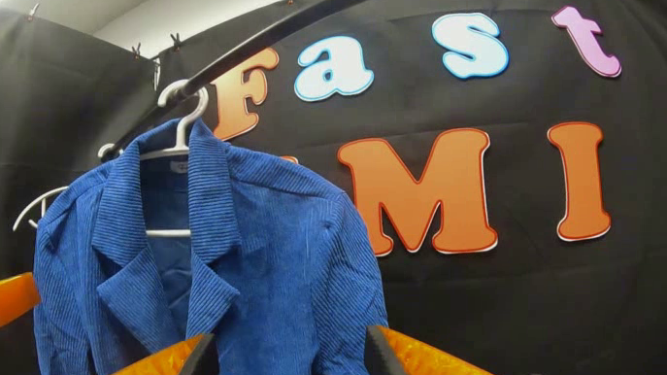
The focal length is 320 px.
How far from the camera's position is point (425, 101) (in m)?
0.743

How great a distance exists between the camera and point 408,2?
799 millimetres

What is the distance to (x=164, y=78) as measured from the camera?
1149 mm

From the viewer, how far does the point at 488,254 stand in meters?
0.650

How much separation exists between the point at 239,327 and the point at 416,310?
0.545 meters

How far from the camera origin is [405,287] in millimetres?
708

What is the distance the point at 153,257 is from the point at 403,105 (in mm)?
690

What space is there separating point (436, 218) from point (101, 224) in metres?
0.657

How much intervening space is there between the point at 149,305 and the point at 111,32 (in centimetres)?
282.5

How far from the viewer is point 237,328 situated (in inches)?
10.63

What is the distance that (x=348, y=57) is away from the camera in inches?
33.16

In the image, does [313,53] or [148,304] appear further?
[313,53]

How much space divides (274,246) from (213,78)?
21.9 centimetres

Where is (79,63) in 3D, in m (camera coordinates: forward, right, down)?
(0.786, -0.921, -0.558)

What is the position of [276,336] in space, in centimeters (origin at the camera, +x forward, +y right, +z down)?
(27.6, -5.3, 17.0)

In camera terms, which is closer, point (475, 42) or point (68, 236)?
point (68, 236)

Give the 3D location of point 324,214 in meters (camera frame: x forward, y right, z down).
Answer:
(0.310, -0.008, 0.030)

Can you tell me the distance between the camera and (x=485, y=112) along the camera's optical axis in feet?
2.252

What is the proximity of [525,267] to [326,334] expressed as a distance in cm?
57.8

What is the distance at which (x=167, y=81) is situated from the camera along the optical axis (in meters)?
1.134

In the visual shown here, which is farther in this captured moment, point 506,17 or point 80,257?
point 506,17
